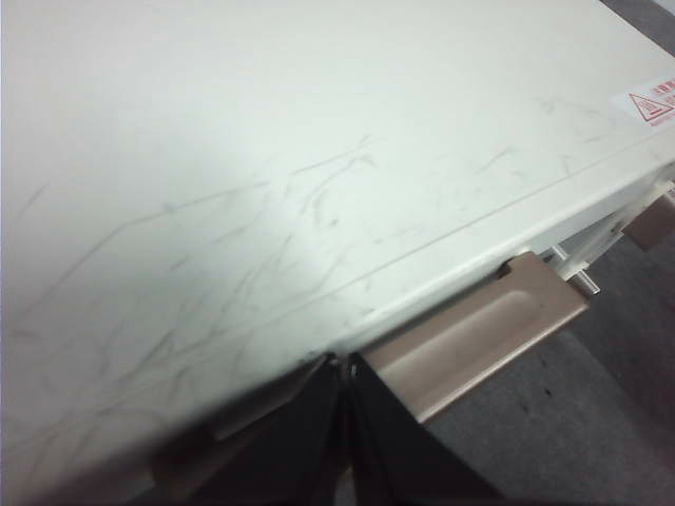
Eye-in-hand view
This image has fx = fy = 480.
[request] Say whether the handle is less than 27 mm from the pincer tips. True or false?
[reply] false
